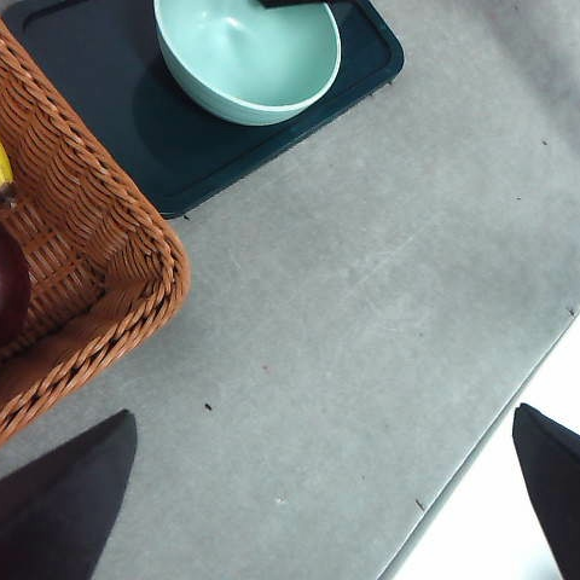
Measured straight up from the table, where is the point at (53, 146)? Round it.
5 cm
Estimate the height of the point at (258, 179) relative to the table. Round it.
0 cm
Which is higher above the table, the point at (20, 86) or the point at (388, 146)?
the point at (20, 86)
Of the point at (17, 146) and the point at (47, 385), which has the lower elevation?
the point at (17, 146)
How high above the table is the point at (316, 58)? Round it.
5 cm
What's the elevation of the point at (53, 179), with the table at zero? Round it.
4 cm
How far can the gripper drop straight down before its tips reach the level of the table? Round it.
23 cm
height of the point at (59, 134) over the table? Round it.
6 cm
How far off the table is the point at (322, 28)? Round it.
5 cm
